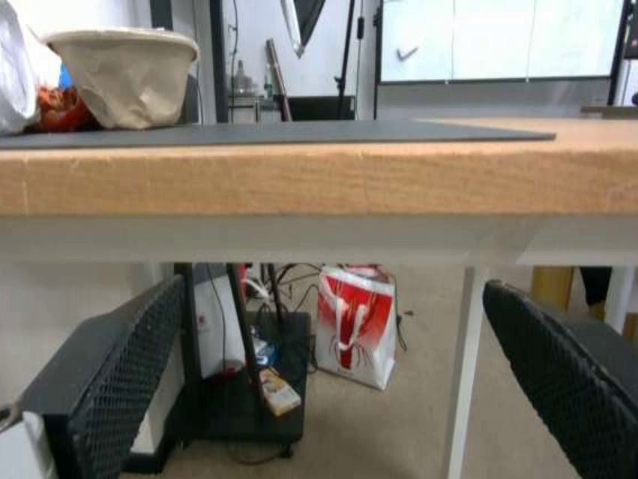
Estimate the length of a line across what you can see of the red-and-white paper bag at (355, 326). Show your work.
True size ≈ 31.7 cm
Edges: (315, 326), (397, 328)
Apparent size = √((397 − 315)² + (328 − 326)²) = 82 px
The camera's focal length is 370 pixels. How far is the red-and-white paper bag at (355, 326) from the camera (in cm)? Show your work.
Distance = focal length × true size / apparent size = 370 × 31.7 / 82 = 143.0 cm
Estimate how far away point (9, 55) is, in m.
0.293
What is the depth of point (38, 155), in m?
0.161
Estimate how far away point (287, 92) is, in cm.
273.9
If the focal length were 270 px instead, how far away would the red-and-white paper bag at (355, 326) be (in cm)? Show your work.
Distance = focal length × true size / apparent size = 270 × 31.7 / 82 = 104.4 cm
